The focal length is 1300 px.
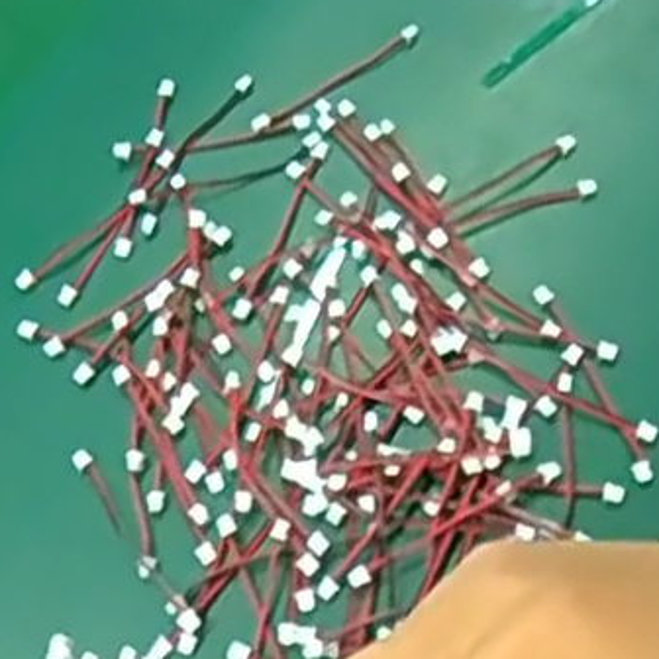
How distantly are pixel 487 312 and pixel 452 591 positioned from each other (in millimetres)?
130

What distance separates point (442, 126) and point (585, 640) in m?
0.203

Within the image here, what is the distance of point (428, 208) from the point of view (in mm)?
361

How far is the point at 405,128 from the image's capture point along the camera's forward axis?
1.229 feet

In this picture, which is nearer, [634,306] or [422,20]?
[634,306]

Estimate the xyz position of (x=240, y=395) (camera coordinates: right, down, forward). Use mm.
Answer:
(-23, 17, 347)

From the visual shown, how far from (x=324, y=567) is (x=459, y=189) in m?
0.112

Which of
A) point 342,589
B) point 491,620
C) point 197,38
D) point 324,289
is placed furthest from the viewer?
point 197,38

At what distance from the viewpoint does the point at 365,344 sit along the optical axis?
349 mm

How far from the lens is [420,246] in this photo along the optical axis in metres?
0.356

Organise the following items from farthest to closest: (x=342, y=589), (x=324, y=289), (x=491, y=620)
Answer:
(x=324, y=289)
(x=342, y=589)
(x=491, y=620)

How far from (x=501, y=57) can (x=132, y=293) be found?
0.129m

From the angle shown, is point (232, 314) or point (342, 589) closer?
point (342, 589)

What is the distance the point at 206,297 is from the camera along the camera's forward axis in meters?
0.362

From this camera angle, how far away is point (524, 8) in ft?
1.275

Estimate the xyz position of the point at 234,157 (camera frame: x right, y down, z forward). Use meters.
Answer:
(-0.028, -0.050, 0.379)

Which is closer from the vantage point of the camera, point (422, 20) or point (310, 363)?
point (310, 363)

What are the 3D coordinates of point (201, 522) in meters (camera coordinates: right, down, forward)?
(-0.032, 0.048, 0.337)

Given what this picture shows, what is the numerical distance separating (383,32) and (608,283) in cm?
10.7

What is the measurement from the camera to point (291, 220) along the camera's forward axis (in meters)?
0.370

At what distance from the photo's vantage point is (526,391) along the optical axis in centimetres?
33.7

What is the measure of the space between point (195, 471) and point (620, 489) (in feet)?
0.354

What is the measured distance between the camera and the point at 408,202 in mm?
364
